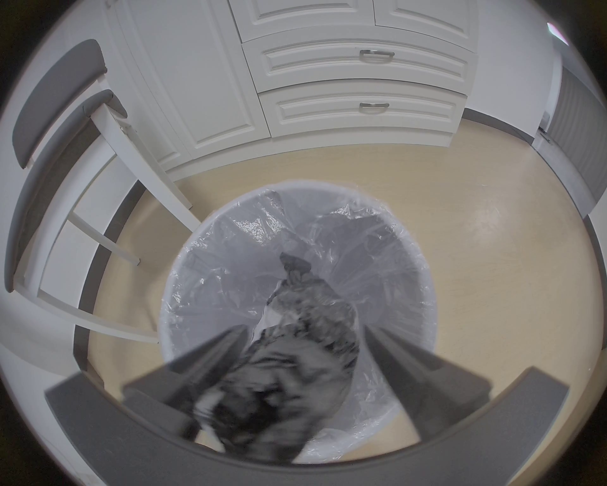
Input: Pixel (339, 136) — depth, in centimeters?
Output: 58 cm
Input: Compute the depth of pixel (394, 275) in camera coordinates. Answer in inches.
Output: 5 in
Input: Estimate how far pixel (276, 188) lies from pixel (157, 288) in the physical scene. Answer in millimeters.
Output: 558 mm
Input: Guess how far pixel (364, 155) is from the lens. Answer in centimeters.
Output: 56 cm
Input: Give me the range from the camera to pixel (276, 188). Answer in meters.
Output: 0.17 m
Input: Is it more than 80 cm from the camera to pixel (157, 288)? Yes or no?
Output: No
